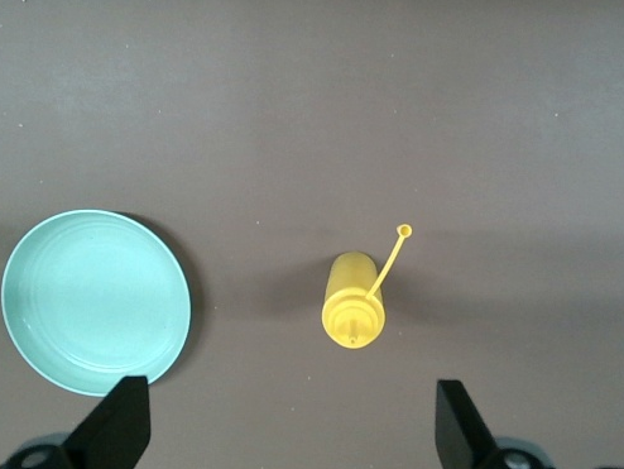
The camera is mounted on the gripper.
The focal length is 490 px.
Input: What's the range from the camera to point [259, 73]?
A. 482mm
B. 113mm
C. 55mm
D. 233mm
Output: A
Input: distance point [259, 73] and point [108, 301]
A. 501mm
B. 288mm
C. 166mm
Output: B
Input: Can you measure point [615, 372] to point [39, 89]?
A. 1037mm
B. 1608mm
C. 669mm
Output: C
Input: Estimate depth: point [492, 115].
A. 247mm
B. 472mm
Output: B
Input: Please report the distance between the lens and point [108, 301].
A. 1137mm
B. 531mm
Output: B
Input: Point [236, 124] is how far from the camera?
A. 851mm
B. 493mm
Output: B
